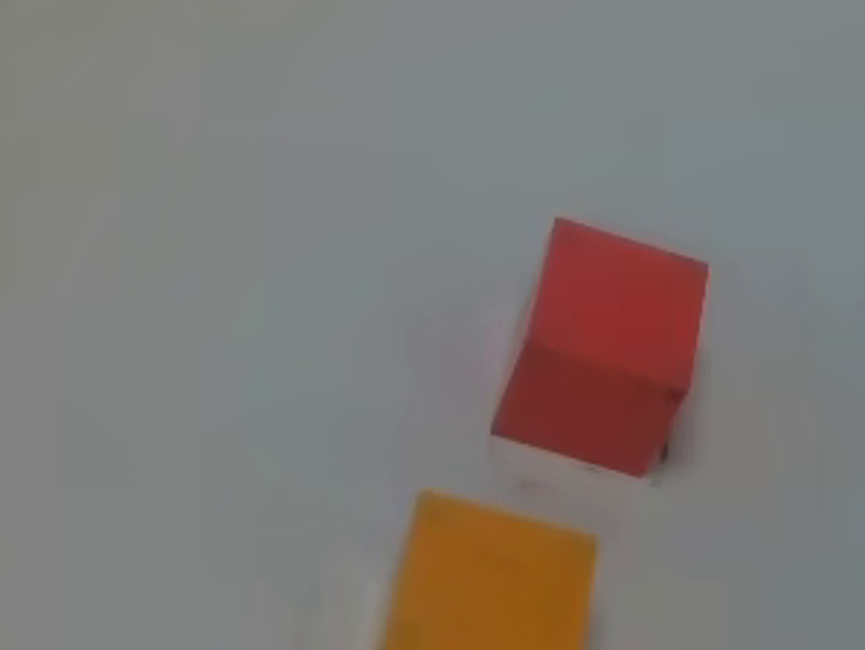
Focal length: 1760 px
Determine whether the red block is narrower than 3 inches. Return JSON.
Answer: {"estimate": true}
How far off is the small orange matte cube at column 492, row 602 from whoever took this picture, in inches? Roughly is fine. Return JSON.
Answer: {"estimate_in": 14}
